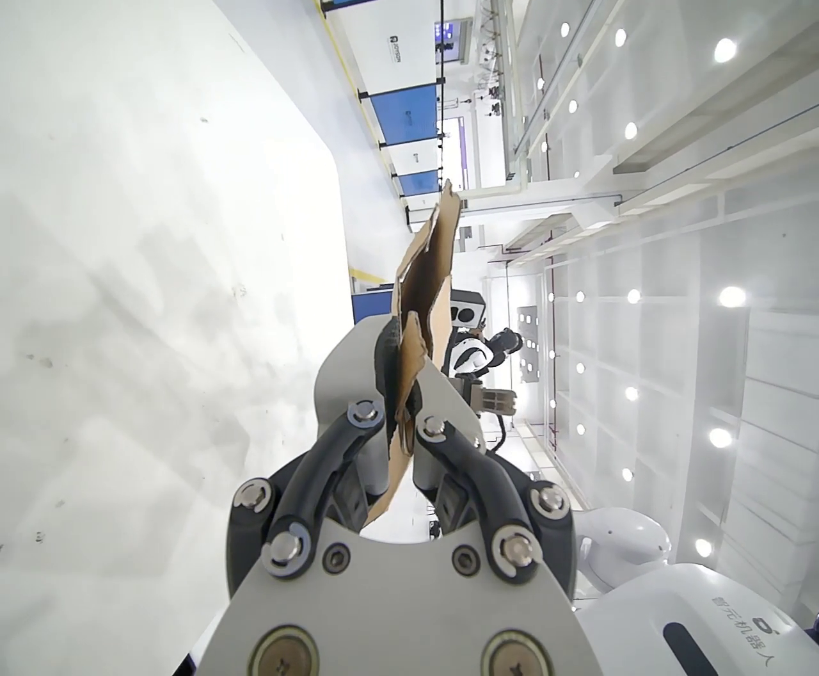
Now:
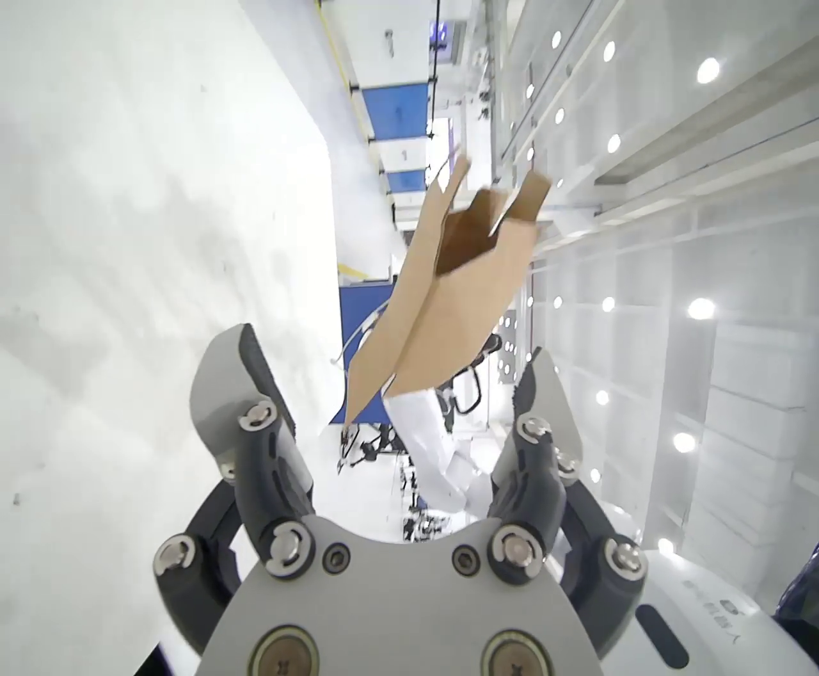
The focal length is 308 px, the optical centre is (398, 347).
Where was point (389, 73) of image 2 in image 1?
[397, 78]
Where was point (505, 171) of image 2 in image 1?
[519, 165]
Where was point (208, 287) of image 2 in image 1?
[216, 314]
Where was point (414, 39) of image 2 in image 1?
[419, 42]
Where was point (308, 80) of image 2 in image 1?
[316, 92]
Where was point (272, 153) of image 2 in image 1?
[277, 174]
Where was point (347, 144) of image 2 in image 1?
[357, 150]
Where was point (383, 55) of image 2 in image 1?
[389, 60]
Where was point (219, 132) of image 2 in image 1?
[222, 160]
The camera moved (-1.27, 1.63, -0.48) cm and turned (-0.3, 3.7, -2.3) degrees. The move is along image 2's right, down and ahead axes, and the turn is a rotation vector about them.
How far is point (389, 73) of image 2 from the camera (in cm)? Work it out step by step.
Match in image 1: (397, 78)
Lens distortion: too large to triangulate
Estimated depth ≈ 345.5 cm
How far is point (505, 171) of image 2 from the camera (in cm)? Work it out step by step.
Match in image 1: (519, 165)
Lens distortion: small
Corrected for the turn = (519, 165) rotated by (0.3, -3.7, 2.3) degrees = (504, 172)
Parallax in x = 504 - 505 = -1 px, too small to triangulate
Estimated depth ≈ 648.9 cm
